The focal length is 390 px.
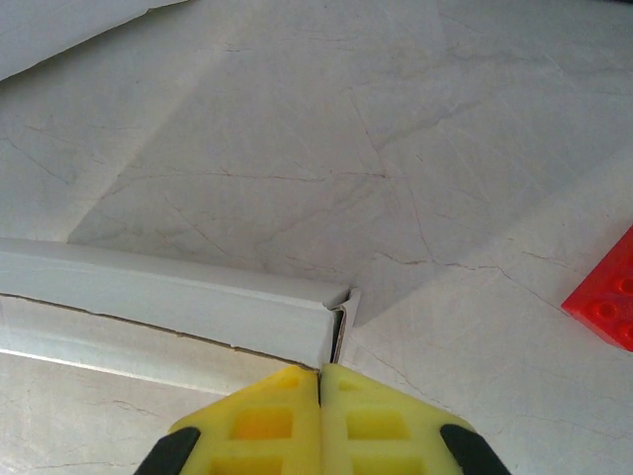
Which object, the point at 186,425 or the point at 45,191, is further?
the point at 45,191

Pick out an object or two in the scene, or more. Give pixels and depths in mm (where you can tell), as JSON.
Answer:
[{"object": "box", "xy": [168, 297]}, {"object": "red brick", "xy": [604, 297], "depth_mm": 193}]

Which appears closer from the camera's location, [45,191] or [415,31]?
[415,31]

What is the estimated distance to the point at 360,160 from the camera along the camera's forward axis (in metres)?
0.233

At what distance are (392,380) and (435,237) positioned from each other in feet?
0.285

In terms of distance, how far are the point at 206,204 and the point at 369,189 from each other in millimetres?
103

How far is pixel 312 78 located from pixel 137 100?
11.8 cm

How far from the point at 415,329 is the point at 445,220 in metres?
0.065

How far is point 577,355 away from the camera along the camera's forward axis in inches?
8.27

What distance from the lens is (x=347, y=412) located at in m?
0.071

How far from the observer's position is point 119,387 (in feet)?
0.823

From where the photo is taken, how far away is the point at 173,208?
25.0 centimetres

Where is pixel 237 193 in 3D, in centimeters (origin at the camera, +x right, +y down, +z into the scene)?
(-4.6, -2.8, 24.4)

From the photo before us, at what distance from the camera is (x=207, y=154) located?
248 millimetres

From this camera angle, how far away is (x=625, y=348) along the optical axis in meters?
0.190

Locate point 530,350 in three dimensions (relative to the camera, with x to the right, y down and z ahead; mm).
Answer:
(121, 62, 214)

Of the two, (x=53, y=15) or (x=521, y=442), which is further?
(x=53, y=15)

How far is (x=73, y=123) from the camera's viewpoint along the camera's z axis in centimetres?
26.4
